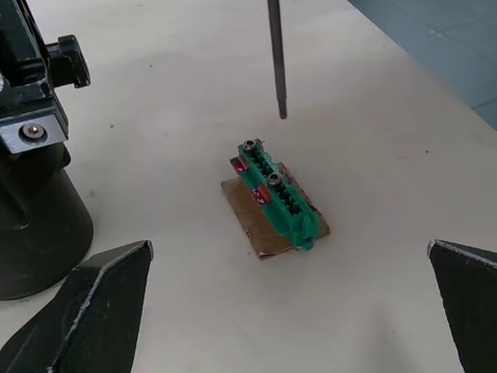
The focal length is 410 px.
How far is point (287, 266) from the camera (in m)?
0.140
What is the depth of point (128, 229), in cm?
15.5
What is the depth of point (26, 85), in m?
0.097
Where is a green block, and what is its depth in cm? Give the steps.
Location: (291, 214)
Edge pixels: (262, 207), (291, 184)
Size in pixels = sqrt((291 - 262)^2 + (207 - 184)^2) = 37 px
Actual size ≈ 1.3 cm
Depth = focal length * actual size / size in pixels = 410 * 1.3 / 37 = 14.4 cm
